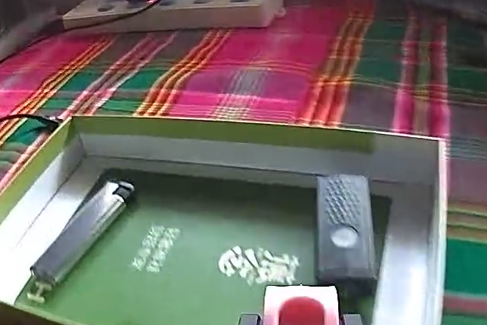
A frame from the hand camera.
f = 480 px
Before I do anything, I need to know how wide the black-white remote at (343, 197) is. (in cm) I'd say 2.6 cm.
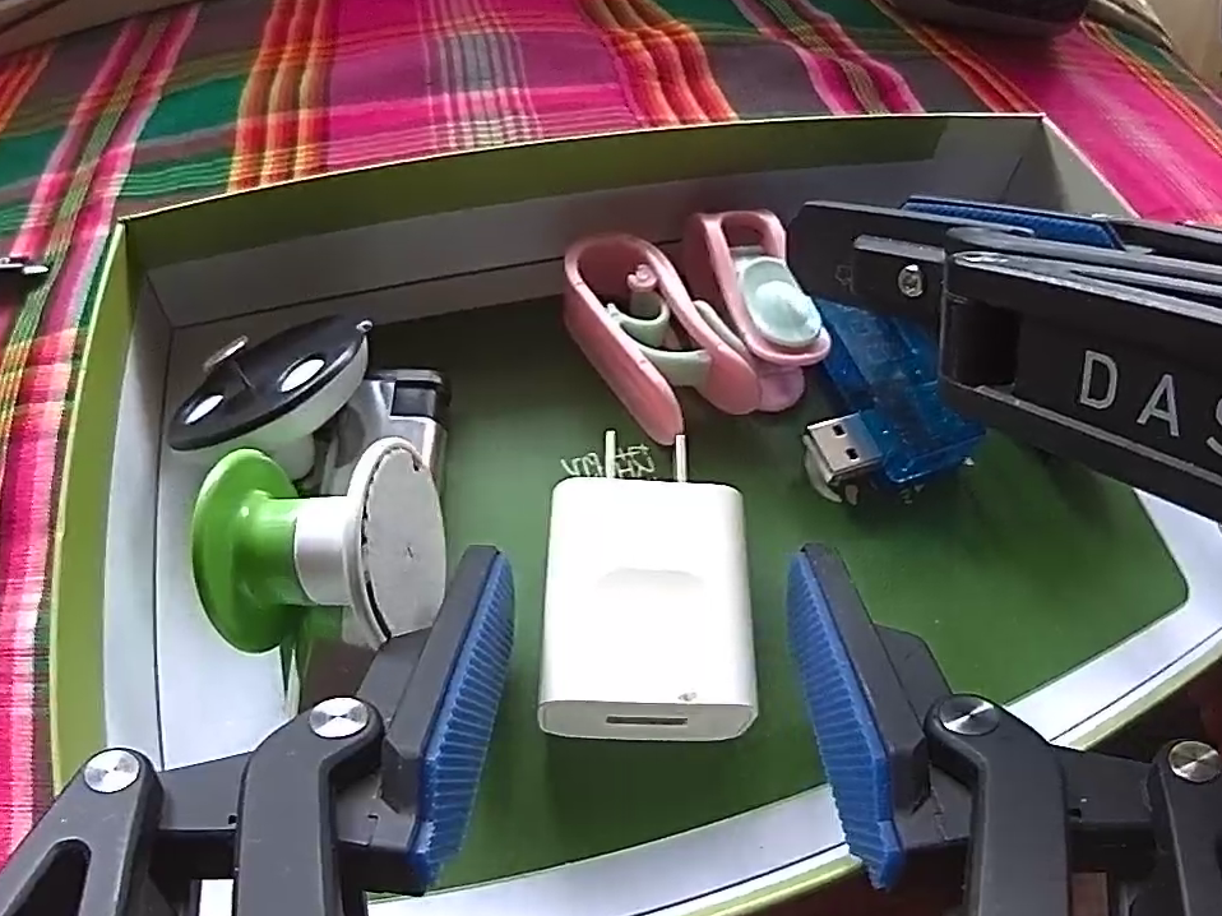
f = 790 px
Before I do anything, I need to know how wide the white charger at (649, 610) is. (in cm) I'd say 3.2 cm.
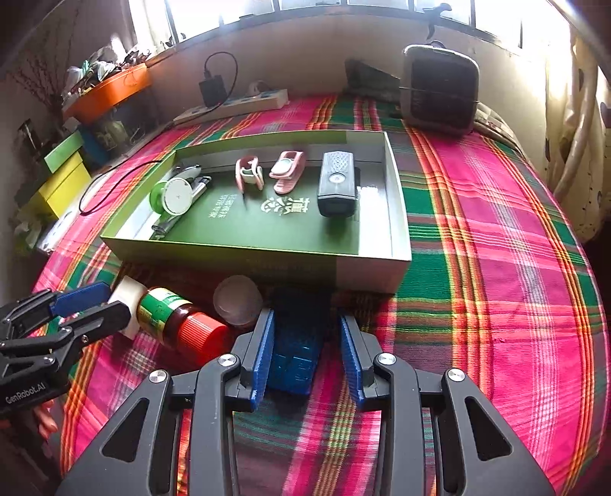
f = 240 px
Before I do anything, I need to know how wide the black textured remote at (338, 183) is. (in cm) I'd say 2.7 cm.
